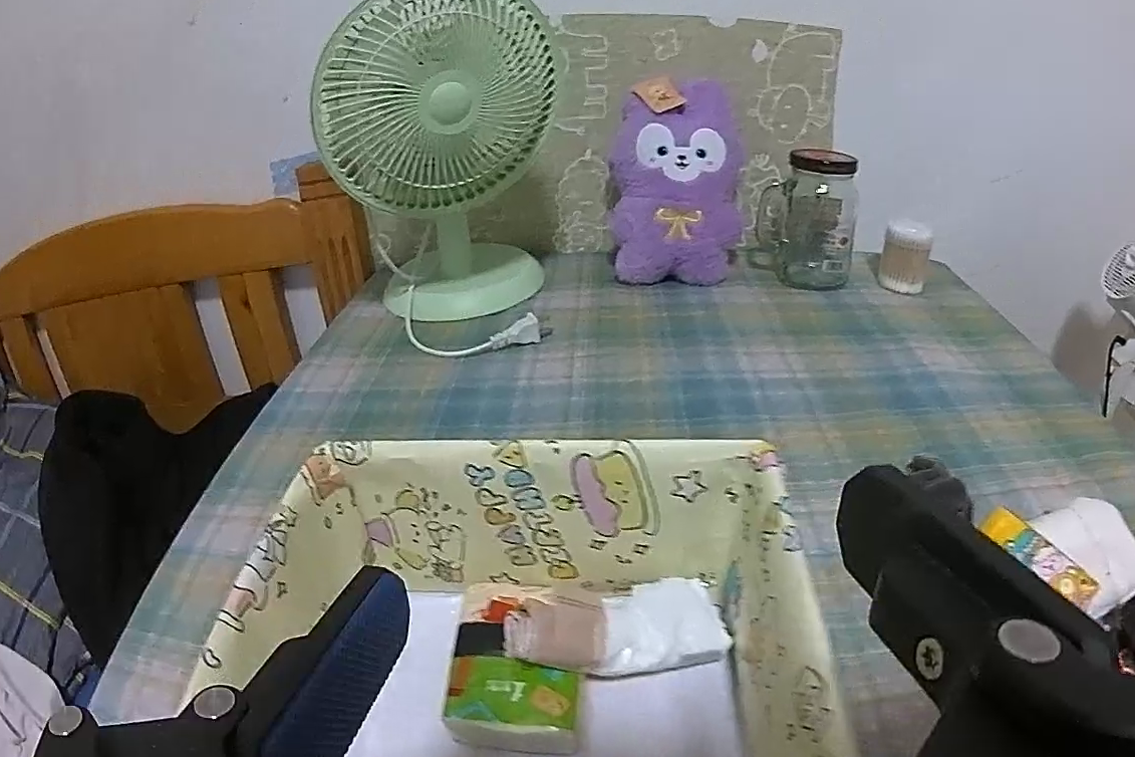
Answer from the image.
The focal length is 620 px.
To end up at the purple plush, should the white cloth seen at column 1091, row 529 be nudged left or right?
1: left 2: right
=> 1
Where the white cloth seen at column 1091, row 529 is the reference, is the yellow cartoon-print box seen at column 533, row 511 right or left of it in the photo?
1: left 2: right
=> 1
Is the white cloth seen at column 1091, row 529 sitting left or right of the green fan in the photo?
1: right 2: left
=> 1
